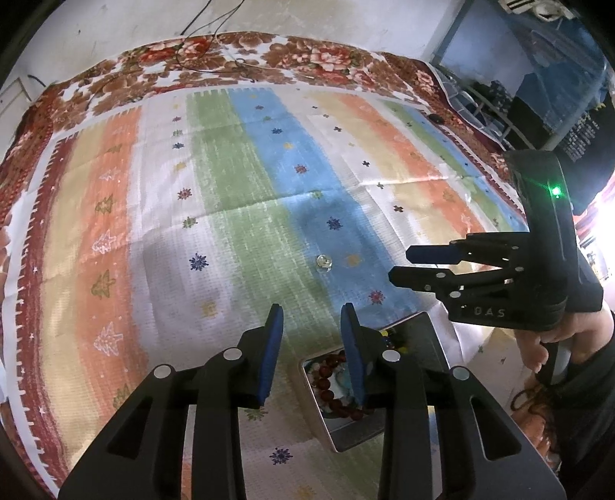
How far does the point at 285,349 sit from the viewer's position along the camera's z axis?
0.237 m

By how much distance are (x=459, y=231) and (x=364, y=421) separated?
0.396 meters

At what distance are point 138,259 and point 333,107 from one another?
0.565 m

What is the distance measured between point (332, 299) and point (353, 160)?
281 millimetres

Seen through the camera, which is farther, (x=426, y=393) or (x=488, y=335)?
(x=488, y=335)

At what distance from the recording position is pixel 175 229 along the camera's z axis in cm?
26.6

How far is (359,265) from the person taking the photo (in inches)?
12.32

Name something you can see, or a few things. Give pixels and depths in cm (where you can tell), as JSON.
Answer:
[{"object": "floral bedspread", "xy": [308, 54], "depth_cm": 65.8}, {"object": "small silver spiral trinket", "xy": [324, 262], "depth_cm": 30.2}, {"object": "open metal tin", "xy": [313, 408]}, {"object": "red-brown bead bracelet", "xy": [327, 375]}, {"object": "striped cloth", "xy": [231, 200], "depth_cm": 31.1}]

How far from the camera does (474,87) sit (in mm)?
1133

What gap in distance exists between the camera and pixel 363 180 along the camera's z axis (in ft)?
1.324

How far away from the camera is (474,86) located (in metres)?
1.131

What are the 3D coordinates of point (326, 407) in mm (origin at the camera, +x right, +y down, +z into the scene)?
(15, 158, 208)

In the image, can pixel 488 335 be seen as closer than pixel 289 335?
No

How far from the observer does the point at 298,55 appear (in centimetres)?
64.7

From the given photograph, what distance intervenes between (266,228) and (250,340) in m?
0.227

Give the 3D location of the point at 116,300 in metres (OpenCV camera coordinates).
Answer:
(-0.223, 0.053, 0.198)

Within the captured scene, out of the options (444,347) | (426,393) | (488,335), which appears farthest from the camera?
(488,335)

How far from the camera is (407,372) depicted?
68 millimetres
